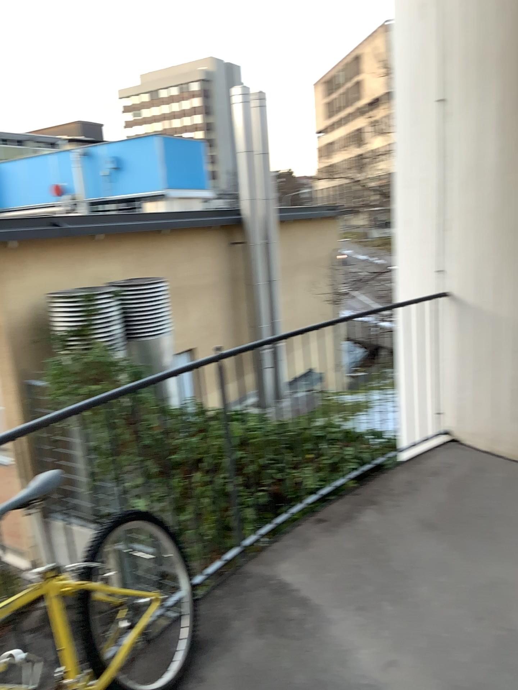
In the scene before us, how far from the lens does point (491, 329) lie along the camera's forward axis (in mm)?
3543

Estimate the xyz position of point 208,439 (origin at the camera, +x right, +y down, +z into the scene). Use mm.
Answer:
(-226, 460, 2576)

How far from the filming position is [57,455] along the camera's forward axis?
1.93 m

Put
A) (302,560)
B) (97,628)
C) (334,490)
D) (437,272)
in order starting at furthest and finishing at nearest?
(437,272)
(334,490)
(302,560)
(97,628)

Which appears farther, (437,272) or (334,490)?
(437,272)

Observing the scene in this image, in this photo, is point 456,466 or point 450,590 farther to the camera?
point 456,466

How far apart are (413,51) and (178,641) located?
148 inches

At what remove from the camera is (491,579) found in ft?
8.06

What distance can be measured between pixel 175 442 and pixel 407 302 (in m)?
2.32

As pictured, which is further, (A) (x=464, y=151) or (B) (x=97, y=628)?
(A) (x=464, y=151)

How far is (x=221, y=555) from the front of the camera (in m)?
2.64

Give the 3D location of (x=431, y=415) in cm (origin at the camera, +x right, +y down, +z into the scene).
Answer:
(126, 56, 413)

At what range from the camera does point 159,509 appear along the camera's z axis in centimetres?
228

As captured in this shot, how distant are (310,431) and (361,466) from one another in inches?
19.7

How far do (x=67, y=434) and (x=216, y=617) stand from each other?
1019 mm

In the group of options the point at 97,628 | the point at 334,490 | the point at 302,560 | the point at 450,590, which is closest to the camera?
the point at 97,628

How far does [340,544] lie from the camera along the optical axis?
2785 millimetres

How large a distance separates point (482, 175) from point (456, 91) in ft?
1.81

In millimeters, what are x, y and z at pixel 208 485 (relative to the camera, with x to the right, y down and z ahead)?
(-224, 662, 2561)

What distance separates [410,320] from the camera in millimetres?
4211

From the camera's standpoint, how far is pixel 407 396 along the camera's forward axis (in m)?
4.31

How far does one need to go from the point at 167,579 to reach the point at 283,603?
0.53 m

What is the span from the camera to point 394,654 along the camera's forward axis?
209 cm
